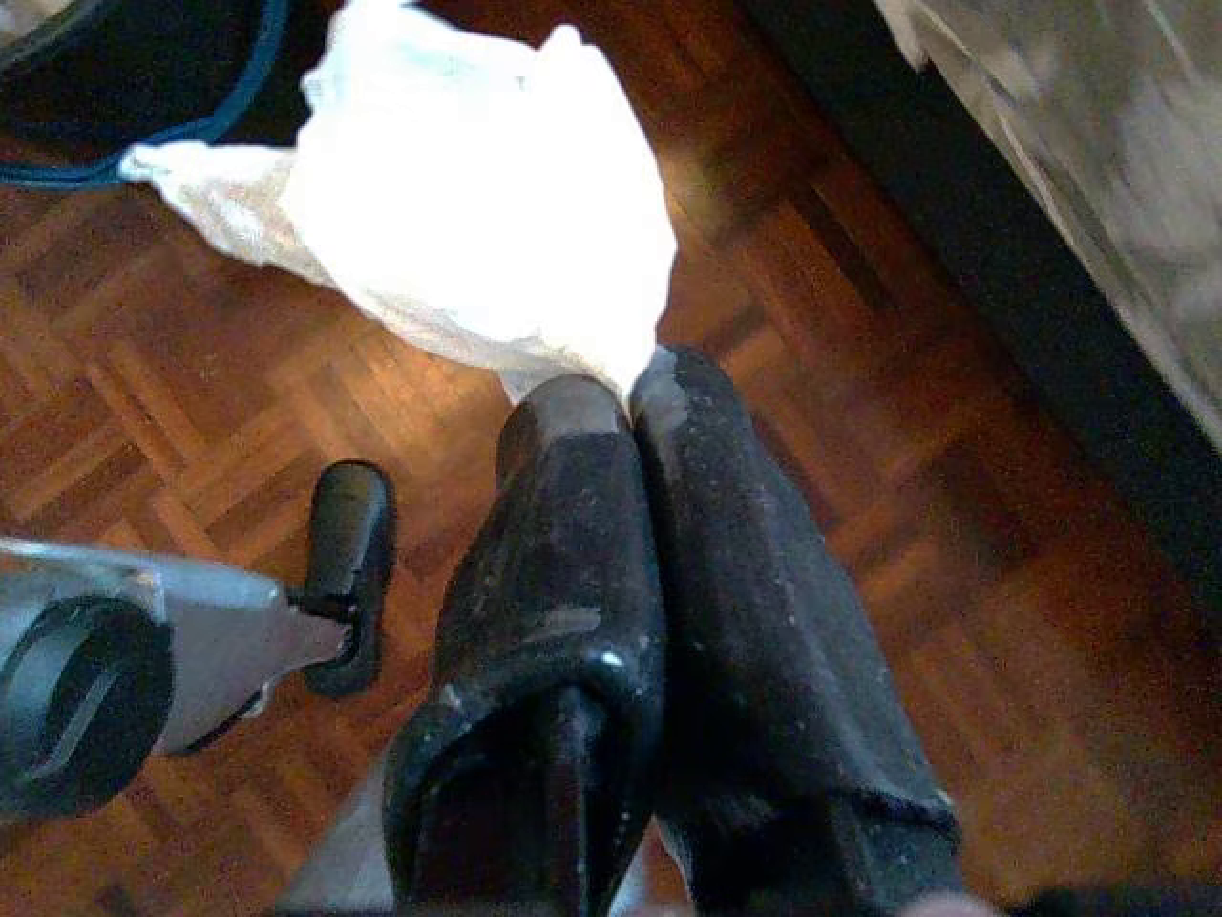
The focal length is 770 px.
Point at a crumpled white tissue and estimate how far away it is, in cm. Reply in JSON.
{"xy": [461, 213], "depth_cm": 9.4}
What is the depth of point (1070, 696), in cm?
67.6
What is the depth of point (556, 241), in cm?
9.3
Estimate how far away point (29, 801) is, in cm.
28.4
